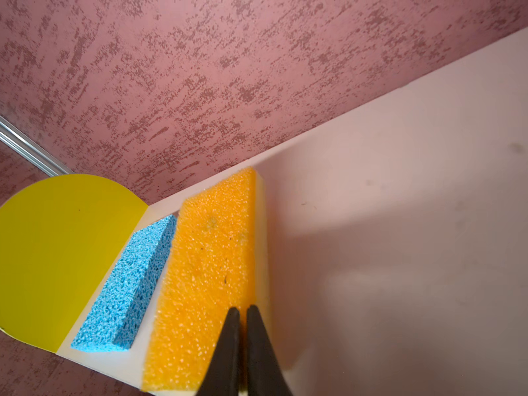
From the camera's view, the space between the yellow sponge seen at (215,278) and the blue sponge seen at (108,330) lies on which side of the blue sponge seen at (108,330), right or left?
right
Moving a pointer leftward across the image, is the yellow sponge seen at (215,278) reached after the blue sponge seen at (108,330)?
no
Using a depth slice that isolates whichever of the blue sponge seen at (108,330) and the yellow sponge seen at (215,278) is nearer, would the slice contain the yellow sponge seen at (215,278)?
yes
